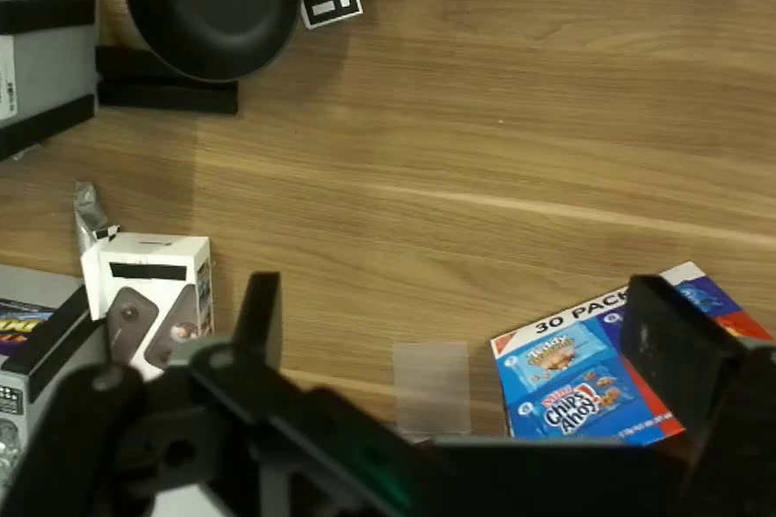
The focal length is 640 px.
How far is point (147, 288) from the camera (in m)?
0.750
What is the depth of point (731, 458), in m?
0.084
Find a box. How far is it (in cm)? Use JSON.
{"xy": [154, 300], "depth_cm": 75.5}
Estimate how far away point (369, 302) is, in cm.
77.6
